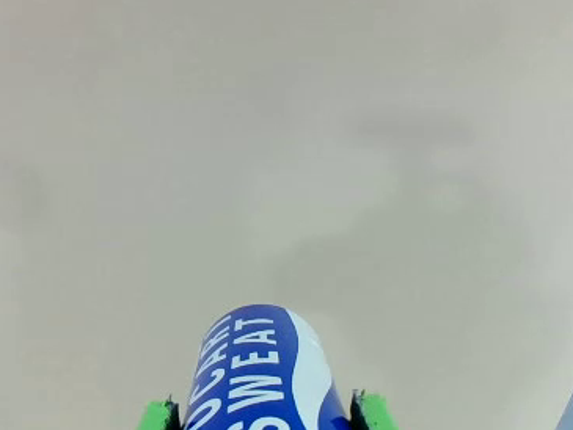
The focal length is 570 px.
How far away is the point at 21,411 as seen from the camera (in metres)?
0.346

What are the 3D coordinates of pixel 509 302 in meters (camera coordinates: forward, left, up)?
(0.408, -0.170, -0.064)

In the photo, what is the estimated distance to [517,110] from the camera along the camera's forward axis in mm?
413

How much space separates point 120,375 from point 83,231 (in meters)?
0.100

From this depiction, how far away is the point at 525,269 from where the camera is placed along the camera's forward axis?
1.350ft

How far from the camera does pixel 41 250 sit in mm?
354

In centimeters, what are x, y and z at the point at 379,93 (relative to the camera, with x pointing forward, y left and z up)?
(39.5, -6.6, 8.6)

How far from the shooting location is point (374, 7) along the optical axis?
1.299 feet

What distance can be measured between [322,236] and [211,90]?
0.406 ft

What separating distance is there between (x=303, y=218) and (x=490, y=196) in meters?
0.144

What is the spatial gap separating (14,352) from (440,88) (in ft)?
1.161

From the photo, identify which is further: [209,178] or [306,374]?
[209,178]

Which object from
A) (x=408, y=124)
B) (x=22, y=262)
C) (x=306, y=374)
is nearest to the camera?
(x=306, y=374)

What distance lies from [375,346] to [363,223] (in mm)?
86

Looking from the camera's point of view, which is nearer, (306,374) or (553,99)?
(306,374)

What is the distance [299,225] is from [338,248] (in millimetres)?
32

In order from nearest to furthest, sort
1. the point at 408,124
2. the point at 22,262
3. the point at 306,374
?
the point at 306,374 → the point at 22,262 → the point at 408,124

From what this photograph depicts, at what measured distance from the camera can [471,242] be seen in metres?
0.404

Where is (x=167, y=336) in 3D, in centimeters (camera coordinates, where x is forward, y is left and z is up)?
(36.6, 7.9, -8.0)

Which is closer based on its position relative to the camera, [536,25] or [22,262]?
[22,262]

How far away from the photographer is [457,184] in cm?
40.3

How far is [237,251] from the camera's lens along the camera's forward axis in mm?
375

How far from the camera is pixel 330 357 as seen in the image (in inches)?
15.10
